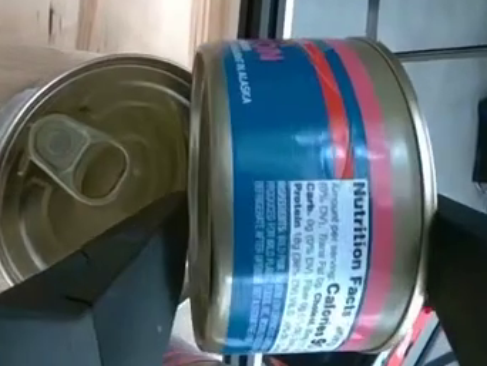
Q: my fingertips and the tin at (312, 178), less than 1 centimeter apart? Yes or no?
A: No.
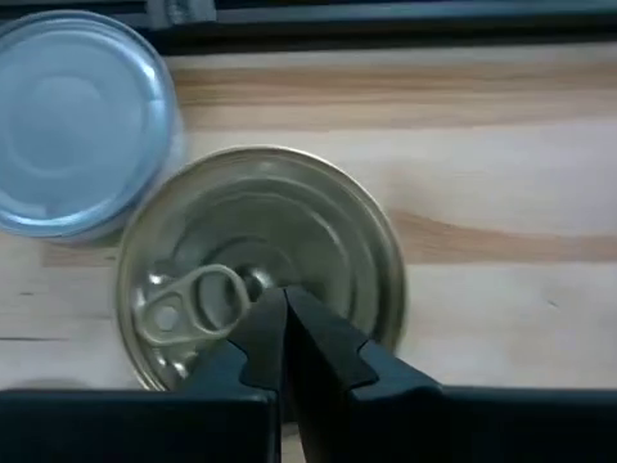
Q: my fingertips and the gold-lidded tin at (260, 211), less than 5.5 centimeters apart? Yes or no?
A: Yes.
